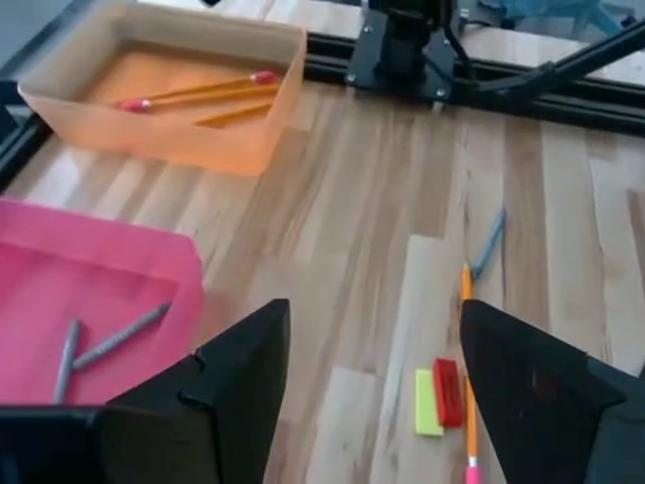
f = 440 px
Query: From the camera's angle, does the red eraser located at column 446, row 383 head right if it's pushed away from the grey stick located at column 97, row 351?
Result: yes
Query: If I flick the grey stick located at column 97, row 351 sideways toward whichever left-or-right border of the image is farthest, does it go left or right?
Result: right
Query: Which of the grey stick located at column 97, row 351 or the yellow eraser located at column 429, row 428 survives longer if the picture is cropped upward from its bottom?
Result: the grey stick
